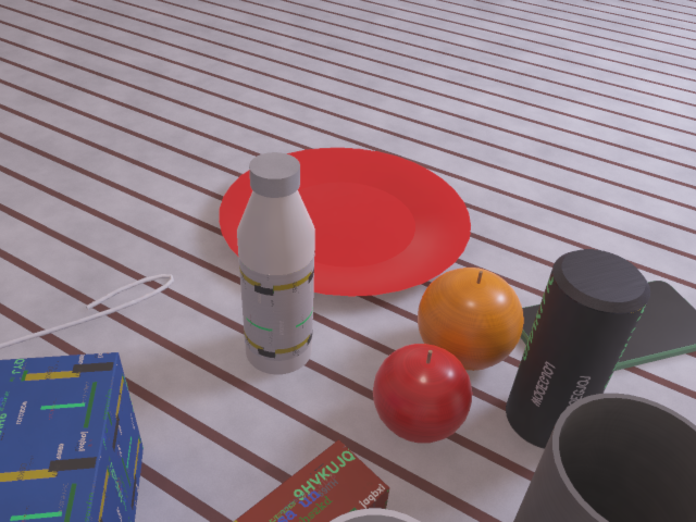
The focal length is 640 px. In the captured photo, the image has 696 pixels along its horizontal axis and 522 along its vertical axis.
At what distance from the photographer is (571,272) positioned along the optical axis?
1.176 feet

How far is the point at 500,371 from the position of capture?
18.76 inches

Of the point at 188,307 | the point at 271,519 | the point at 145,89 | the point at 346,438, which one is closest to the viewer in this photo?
the point at 271,519

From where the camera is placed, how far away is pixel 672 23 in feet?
3.587

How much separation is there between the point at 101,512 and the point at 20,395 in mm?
76

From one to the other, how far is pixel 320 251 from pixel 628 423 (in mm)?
301

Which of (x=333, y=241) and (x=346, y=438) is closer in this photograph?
(x=346, y=438)

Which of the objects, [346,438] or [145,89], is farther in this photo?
[145,89]

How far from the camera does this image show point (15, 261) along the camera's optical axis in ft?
1.774

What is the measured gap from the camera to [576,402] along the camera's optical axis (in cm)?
32.1

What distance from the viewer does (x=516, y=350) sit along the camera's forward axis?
49.3 cm

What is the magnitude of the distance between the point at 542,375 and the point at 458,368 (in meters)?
0.050

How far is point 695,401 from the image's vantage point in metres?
0.464

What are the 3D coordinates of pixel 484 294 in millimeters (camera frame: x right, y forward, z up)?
(93, 439, -23)

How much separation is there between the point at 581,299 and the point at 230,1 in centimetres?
91.3

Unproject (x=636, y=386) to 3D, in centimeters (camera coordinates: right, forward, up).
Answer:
(21.2, 47.2, -9.2)

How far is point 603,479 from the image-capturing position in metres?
0.368
